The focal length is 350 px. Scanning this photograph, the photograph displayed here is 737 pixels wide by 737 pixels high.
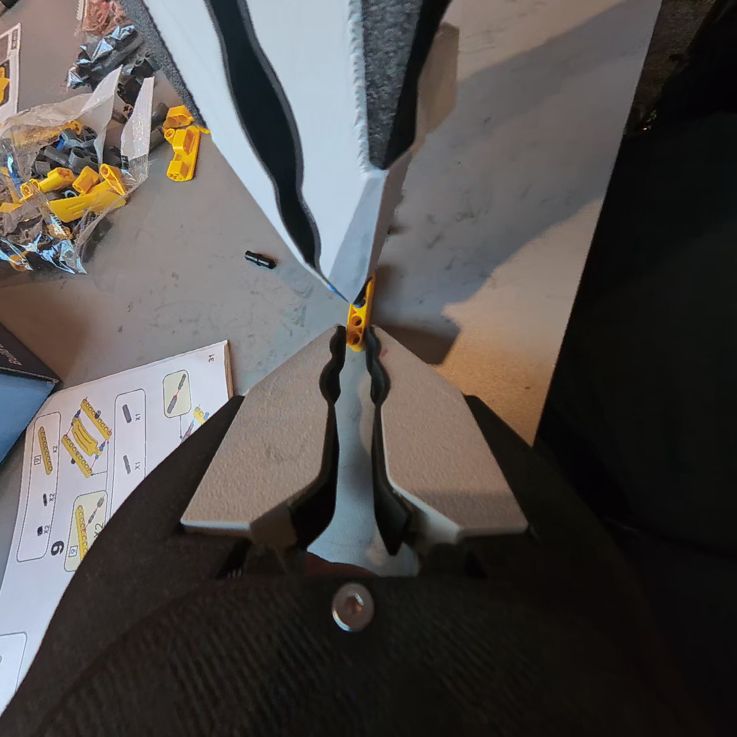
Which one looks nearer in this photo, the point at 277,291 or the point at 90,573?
the point at 90,573

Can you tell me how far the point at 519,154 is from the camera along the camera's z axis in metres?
0.157

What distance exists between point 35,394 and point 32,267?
0.084 meters

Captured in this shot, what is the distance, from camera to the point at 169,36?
3.12 inches

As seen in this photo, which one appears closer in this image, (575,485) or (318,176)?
(318,176)

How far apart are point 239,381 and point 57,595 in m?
0.123

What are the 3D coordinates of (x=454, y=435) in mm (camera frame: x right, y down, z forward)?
(20, 16, 84)

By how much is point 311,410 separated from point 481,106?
171mm

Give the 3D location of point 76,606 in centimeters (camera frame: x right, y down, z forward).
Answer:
(-4.5, 3.6, 5.2)

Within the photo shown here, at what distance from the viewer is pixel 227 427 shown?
8.4 cm

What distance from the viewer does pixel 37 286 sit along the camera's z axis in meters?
0.211

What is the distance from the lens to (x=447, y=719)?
4.1cm

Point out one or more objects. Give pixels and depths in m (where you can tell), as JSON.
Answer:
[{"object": "open instruction booklet", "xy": [90, 442], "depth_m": 0.174}, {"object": "black pin", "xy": [260, 259], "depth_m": 0.171}, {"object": "blue pin", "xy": [334, 292]}, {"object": "table", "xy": [193, 307], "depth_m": 0.180}]

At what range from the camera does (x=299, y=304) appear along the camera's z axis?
6.56 inches

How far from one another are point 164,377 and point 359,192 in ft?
0.474

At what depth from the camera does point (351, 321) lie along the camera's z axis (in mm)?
152

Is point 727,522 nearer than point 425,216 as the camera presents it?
No

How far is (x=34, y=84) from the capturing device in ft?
0.861
